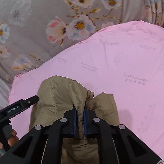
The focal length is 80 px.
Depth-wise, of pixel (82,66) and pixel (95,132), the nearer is pixel (95,132).
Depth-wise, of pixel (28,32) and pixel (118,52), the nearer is pixel (118,52).
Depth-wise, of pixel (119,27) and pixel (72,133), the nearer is pixel (72,133).
